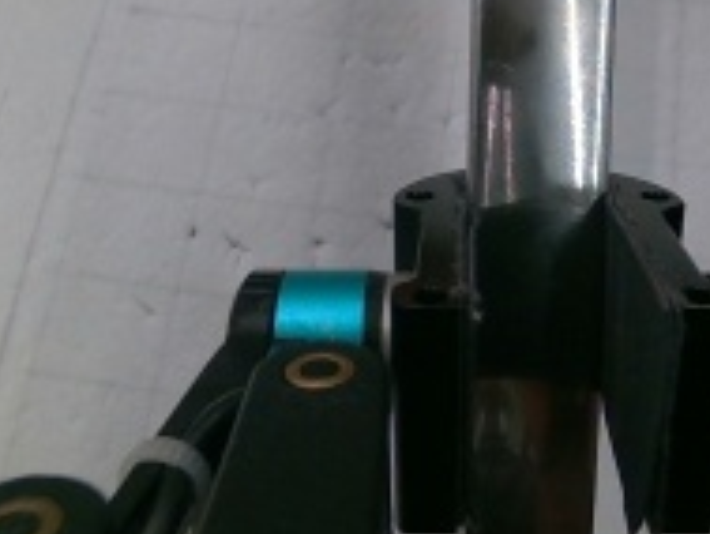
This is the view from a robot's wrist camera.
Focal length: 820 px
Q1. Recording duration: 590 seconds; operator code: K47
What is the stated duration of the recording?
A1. The recording duration is 590 seconds.

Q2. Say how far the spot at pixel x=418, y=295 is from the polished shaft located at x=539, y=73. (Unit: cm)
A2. 3.5 centimeters

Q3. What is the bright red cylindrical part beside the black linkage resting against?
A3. That part is turquoise, not red.

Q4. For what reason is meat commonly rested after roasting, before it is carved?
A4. Resting allows the meat to retain more of its juices when it is carved.

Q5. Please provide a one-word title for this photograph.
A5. Mechanism

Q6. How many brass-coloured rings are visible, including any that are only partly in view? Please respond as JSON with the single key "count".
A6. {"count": 2}

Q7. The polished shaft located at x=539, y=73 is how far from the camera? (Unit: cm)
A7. 9.5 centimeters

